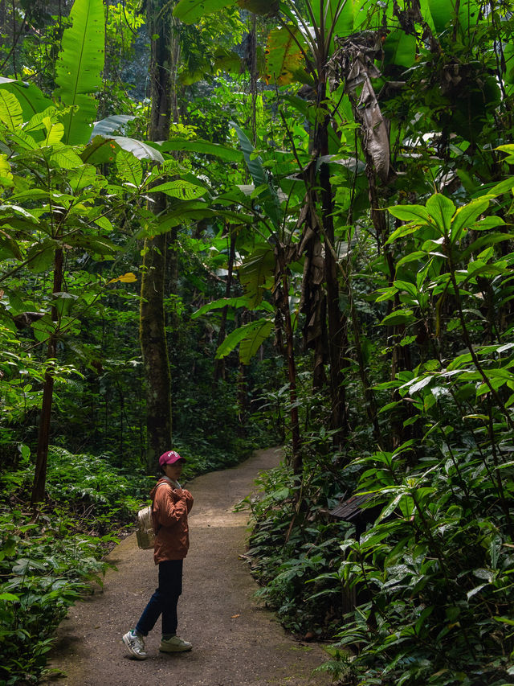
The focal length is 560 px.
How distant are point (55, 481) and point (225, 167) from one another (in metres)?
9.06

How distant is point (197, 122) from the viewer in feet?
45.4

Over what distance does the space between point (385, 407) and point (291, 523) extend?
8.68ft

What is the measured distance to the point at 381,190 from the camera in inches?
178

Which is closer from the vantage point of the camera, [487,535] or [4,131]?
[487,535]

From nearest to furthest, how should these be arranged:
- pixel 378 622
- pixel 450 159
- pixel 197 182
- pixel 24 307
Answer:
pixel 378 622 → pixel 24 307 → pixel 450 159 → pixel 197 182

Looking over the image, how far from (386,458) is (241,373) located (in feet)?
41.4

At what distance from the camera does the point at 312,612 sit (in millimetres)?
4484

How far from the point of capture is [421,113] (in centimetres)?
495

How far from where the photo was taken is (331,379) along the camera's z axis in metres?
5.27

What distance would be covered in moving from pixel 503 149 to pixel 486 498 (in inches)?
65.1

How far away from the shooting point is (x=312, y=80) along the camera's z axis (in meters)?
6.35

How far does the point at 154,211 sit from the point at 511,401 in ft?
25.1

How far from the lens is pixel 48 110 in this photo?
320cm

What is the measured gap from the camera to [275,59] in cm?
652

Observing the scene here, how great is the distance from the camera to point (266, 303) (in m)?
7.01

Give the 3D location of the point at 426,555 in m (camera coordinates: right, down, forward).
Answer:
(0.85, 1.06, 2.81)

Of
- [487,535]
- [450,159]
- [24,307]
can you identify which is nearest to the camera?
[487,535]

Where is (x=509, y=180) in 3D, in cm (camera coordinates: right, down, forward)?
(97, -62, 215)

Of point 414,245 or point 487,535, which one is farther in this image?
point 414,245

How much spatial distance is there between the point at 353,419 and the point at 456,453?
2.50 m

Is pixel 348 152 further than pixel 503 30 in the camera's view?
Yes

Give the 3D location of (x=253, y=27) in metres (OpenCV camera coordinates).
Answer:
(-0.04, -3.81, 6.79)
